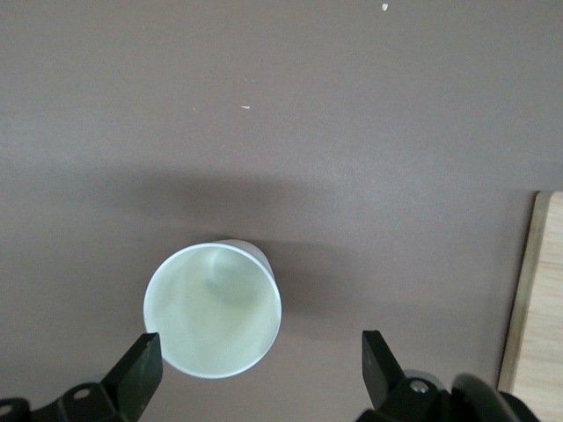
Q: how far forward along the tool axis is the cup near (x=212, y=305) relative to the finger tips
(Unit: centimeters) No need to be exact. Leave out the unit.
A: 9
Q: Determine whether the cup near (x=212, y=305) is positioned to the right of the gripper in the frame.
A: No.
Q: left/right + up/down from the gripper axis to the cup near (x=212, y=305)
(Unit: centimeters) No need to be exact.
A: left 4 / down 2
